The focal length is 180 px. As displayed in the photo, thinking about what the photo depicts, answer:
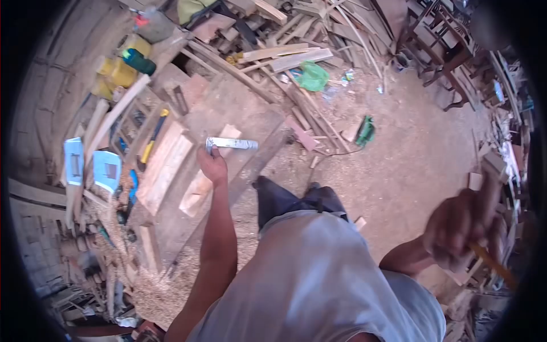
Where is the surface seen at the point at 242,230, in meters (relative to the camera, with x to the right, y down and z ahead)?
(-0.298, 0.516, 1.482)

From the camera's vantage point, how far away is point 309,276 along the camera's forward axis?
0.23 metres

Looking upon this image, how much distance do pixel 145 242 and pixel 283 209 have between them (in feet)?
2.49

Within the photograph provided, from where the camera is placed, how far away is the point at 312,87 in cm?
112.5

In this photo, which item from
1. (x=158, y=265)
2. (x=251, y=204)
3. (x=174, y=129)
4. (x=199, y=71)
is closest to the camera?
(x=174, y=129)

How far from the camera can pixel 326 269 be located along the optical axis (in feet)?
0.80

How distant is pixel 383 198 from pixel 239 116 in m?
1.44

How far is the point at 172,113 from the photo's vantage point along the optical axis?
2.239ft

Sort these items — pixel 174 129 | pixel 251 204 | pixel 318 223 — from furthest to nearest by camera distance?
pixel 251 204 > pixel 174 129 > pixel 318 223

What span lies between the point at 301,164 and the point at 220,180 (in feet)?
3.36

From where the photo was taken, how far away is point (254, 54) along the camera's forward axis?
3.165 feet

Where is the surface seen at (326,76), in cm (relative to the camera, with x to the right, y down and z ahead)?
(37.2, -69.9, 110.0)

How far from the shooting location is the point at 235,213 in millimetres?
1425

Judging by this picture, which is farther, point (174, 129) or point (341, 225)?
point (174, 129)

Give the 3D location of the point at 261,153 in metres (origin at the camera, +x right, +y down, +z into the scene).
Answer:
(-0.083, -0.112, 1.026)

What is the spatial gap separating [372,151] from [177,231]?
1579mm

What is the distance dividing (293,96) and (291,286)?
116.7 centimetres

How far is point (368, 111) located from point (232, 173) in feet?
4.26

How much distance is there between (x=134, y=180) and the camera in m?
0.69

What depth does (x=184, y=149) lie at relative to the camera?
62.5 cm

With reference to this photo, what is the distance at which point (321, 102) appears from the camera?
47.31 inches

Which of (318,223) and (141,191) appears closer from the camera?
(318,223)

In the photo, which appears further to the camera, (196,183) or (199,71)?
(199,71)
